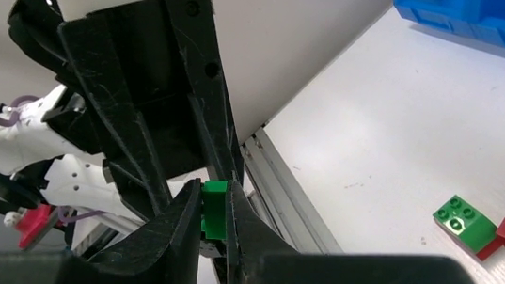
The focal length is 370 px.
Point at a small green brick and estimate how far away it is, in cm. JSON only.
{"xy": [465, 224], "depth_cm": 34.9}
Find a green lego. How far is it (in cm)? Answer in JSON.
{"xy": [214, 189], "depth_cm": 14.4}
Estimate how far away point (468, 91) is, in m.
0.47
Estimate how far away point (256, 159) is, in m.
0.72
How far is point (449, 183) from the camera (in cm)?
42.1
